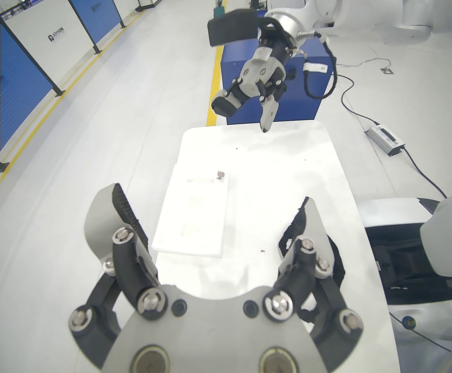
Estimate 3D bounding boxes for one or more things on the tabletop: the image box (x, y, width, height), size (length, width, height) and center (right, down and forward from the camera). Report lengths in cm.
1. white foam tray: [151, 164, 78, 94], [29.4, 19.9, 4.1], [-9.7, 6.5, 53.6] cm

